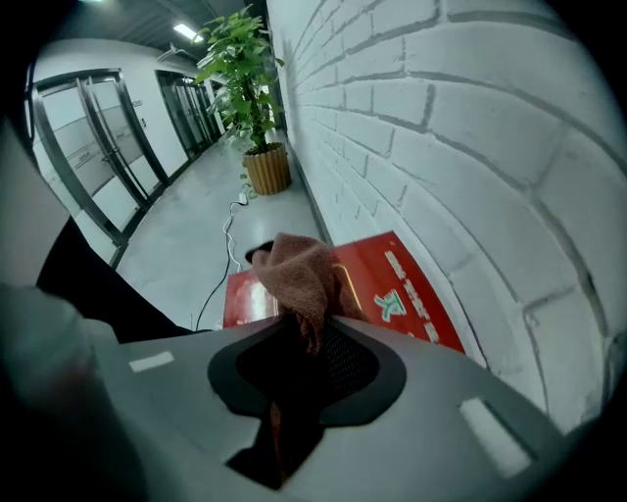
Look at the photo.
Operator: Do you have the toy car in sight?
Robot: no
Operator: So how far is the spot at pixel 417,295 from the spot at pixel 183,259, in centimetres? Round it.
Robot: The estimated distance from the spot at pixel 183,259 to the spot at pixel 417,295 is 134 cm.
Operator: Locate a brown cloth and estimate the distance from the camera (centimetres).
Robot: 301,276, 10 cm
